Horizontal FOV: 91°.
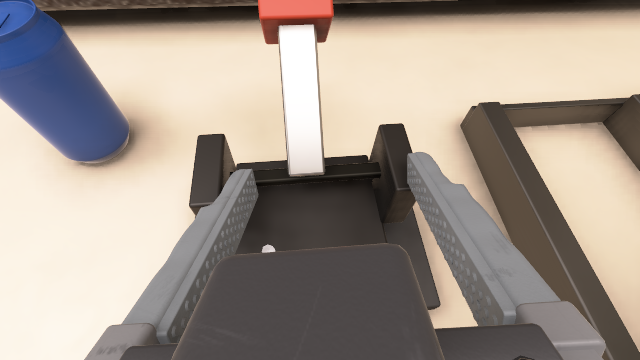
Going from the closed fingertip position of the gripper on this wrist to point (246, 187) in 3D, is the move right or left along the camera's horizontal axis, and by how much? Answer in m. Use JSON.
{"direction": "left", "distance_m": 0.041}

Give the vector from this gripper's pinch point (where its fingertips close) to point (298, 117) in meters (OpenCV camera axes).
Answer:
(-0.018, -0.033, 0.012)

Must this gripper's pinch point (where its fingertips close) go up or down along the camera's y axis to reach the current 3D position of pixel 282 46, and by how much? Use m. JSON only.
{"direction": "up", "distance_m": 0.072}

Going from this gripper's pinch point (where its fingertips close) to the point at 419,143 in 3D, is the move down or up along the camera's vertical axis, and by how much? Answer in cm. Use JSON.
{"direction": "up", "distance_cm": 3.2}

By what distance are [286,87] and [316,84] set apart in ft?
0.06

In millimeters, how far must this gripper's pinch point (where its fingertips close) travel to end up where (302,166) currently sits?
22

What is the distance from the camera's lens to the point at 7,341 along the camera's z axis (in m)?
0.20

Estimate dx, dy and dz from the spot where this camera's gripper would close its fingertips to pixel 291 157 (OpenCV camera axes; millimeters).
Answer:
(-22, -10, 13)

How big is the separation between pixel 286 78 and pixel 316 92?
1.9 cm

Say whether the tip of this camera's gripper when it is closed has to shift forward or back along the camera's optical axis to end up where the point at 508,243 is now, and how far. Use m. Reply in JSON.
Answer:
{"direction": "back", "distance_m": 0.076}

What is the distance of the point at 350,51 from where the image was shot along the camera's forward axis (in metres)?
0.37

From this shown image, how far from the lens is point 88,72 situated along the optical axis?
230 millimetres

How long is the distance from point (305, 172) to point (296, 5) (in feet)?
0.29

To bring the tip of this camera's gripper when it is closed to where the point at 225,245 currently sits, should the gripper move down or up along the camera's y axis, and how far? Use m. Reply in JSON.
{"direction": "down", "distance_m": 0.028}

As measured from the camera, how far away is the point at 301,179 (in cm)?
19.0

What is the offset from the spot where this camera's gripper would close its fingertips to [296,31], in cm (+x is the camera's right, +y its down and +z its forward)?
(-1.9, -8.1, 0.8)

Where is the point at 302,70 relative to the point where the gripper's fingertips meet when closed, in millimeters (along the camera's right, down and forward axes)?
(-15, -59, 10)

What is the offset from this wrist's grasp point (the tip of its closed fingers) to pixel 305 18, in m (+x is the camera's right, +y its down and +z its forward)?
(-0.013, -0.084, 0.000)

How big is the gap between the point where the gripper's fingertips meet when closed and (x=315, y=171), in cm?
1.7

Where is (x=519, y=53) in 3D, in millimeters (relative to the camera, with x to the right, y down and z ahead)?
(241, -153, 379)
